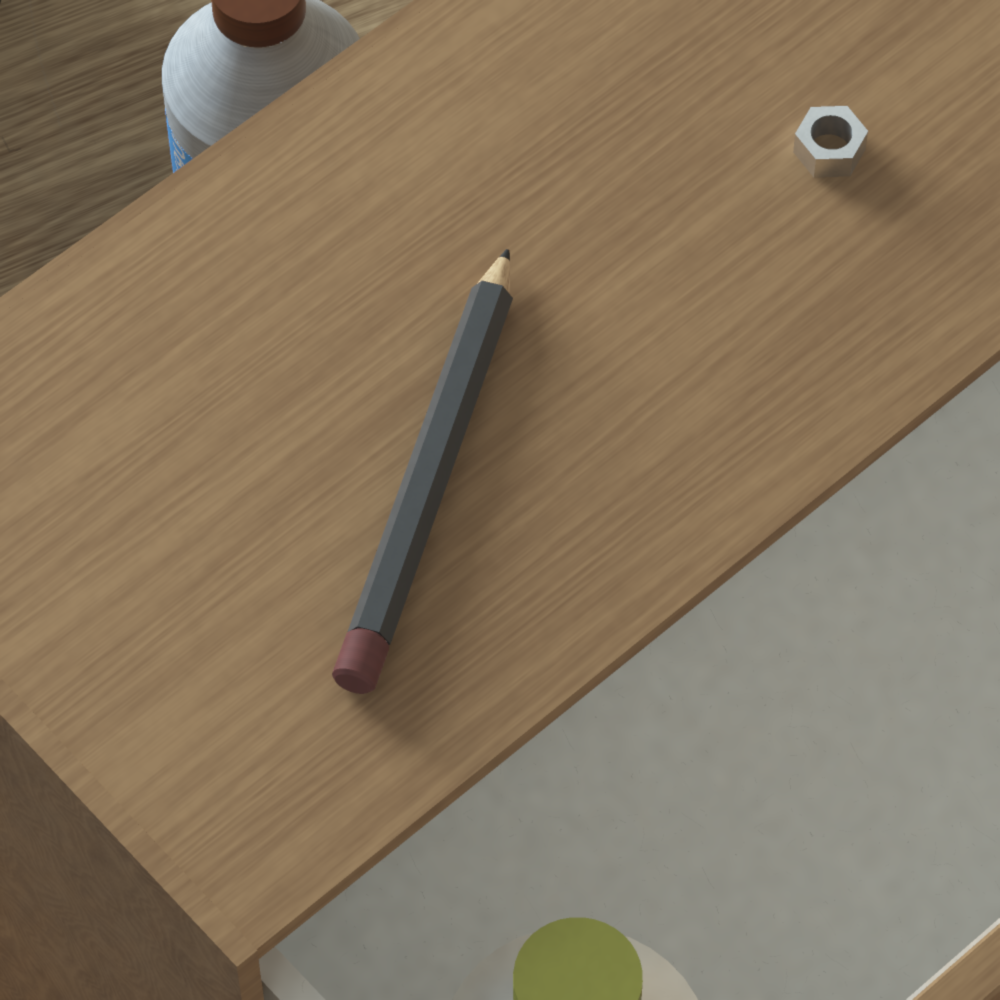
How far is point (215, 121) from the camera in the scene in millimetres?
1321

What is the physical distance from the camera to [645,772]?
3.733 ft

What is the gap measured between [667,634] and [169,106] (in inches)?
11.24

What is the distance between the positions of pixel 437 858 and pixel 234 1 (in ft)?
1.03

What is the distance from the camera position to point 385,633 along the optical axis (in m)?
0.97

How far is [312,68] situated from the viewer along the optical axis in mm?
1317

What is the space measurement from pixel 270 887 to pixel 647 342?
172mm

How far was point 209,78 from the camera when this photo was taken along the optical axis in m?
1.32

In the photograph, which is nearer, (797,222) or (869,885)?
(797,222)

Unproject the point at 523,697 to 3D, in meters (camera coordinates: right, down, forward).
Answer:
(0.006, 0.047, 0.967)

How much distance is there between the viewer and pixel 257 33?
1296mm

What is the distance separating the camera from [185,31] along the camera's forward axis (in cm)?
133.6

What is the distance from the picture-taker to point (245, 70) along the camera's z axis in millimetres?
1310

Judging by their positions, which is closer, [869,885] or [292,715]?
[292,715]

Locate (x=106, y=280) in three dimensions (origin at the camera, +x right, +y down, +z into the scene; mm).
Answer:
(-98, -55, 1025)

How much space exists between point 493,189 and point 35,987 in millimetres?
269

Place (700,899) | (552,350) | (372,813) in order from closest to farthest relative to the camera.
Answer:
1. (372,813)
2. (552,350)
3. (700,899)
